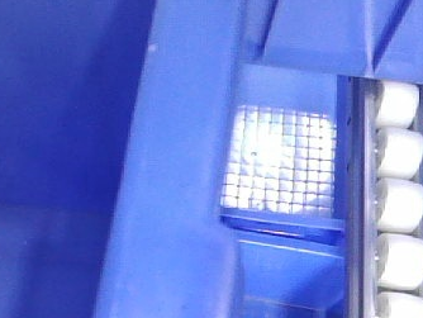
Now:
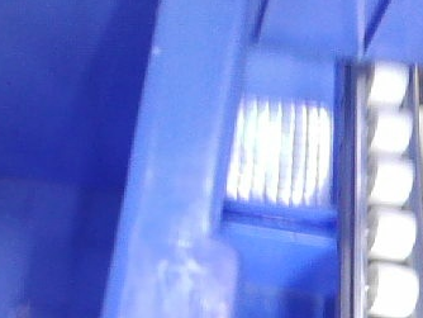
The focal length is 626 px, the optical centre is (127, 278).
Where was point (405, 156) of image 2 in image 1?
[417, 176]
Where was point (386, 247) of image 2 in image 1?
[393, 270]
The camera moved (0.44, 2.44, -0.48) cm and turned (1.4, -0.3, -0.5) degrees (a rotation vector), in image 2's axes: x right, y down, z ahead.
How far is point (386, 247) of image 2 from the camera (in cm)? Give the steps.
Same point in image 1: (393, 270)
Lens distortion: small
With the camera's turn undone = (393, 270) rotated by (-1.4, 0.3, 0.5) degrees = (397, 288)
Parallax in y = 288 - 247 = 41 px
Pixels from centre = 288 - 278 = 10 px
Depth = (focal length × move down - pixels from centre × move ahead) / parallax = (626 × 2.44 - 10 × (-0.48)) / 41 = (1527.44 - (-4.8)) / 41 = 1532.24 / 41 = 37.4 cm
